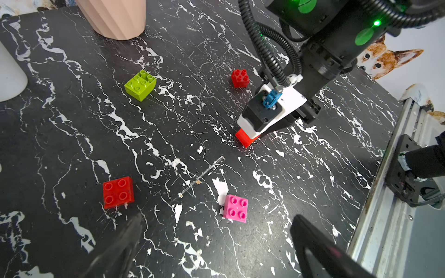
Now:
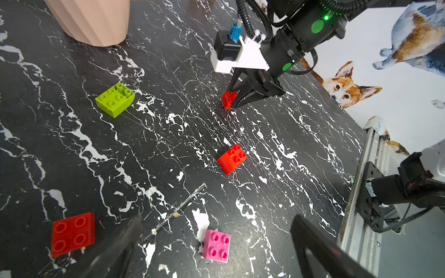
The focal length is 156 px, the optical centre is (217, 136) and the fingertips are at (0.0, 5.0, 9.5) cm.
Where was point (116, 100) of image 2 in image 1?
[141, 85]
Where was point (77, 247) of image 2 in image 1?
[122, 202]
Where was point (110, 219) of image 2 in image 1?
[144, 184]
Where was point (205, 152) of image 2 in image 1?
[221, 128]
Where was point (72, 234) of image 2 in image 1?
[117, 191]
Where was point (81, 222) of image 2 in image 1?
[123, 183]
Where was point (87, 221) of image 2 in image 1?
[127, 183]
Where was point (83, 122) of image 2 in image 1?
[116, 106]
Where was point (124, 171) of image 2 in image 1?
[152, 146]
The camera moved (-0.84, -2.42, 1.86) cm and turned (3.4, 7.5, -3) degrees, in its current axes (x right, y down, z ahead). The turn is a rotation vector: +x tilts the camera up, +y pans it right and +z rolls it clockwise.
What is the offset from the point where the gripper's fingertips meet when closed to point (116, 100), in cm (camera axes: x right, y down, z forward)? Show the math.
Same point in image 1: (141, 85)
Lens distortion: small, but non-square pixels can throw off triangulation
Depth ≈ 24.7 cm
Right of the camera ≈ -15.9 cm
Down from the camera ≈ -5.3 cm
Offset = (right, down, depth) − fingertips = (-15.9, -5.3, 24.7) − (0.0, 5.0, 9.5) = (-15.9, -10.3, 15.2) cm
Would closing now pinch that exact spot? no
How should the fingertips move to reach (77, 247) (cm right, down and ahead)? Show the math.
Same point in image 1: (122, 202)
Lens distortion: small
Corrected for the turn = (122, 202) rotated by (-3.4, -7.5, 3) degrees = (84, 214)
Parallax in y = 214 − 247 = -33 px
Pixels from centre = 214 − 136 = 78 px
Depth = (focal length × move down − pixels from centre × move ahead) ÷ parallax = (156 × (-2.42) − 78 × 1.86) ÷ (-33) = (-377.52 − 145.08) ÷ (-33) = -522.6 ÷ (-33) = 15.8 cm
Right of the camera ≈ -14.2 cm
Down from the camera ≈ 10.7 cm
Offset = (right, down, depth) − fingertips = (-14.2, 10.7, 15.8) − (0.0, 5.0, 9.5) = (-14.2, 5.7, 6.3) cm
Would closing now pinch that exact spot? no
